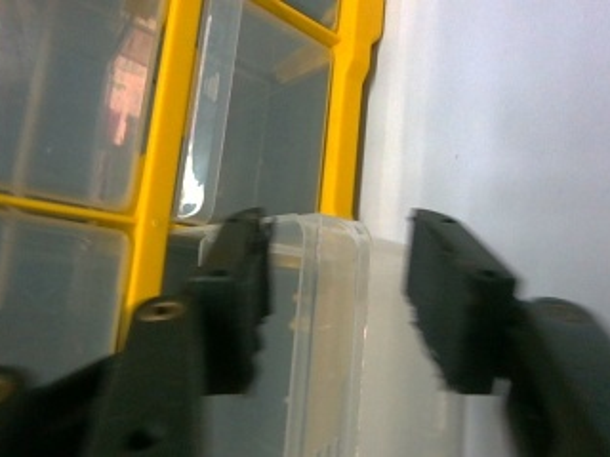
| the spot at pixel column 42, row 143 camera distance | 14.5 cm |
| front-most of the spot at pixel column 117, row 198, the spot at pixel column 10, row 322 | the spot at pixel column 10, row 322 |
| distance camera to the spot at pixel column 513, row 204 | 17.0 cm |
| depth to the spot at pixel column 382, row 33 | 24.5 cm |
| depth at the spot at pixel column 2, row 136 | 13.7 cm |
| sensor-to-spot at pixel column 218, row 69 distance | 17.9 cm |
